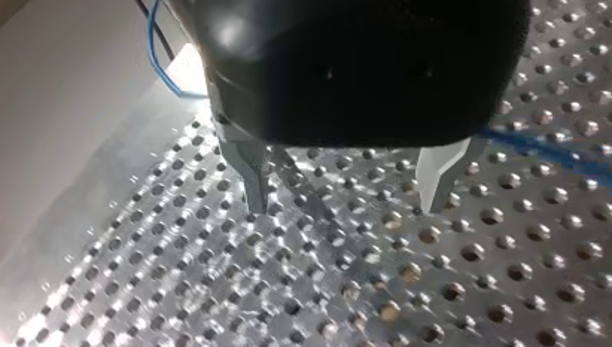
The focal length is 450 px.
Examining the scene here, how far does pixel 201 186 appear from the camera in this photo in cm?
27.0

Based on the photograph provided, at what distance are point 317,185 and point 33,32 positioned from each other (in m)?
2.100

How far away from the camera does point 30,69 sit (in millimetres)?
1758

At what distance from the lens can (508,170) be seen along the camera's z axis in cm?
21.5

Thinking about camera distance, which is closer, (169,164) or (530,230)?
(530,230)

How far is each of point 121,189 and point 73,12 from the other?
192.3 centimetres

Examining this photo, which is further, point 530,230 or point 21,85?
point 21,85

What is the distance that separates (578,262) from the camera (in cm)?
18.4

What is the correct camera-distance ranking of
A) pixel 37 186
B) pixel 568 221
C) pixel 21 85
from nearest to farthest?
pixel 568 221
pixel 37 186
pixel 21 85

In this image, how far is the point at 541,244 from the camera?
192 mm

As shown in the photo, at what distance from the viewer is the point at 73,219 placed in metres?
0.288

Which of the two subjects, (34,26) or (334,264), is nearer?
(334,264)

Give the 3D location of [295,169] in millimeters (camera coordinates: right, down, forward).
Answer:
(-6, -3, 255)

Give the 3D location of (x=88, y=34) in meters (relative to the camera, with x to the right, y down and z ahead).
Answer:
(-0.828, -0.527, 1.757)

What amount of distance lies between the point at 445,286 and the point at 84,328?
18.9cm

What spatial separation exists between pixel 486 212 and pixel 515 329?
0.177 feet

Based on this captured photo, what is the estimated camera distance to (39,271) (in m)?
0.274

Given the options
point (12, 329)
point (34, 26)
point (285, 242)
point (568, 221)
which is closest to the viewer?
point (568, 221)

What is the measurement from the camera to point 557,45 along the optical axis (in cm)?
24.5

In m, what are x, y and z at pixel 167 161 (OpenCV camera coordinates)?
(-0.088, -0.008, 0.290)

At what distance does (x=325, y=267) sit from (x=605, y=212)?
125mm

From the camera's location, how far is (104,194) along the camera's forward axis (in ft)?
0.957

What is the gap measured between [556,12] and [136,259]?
27.4 centimetres
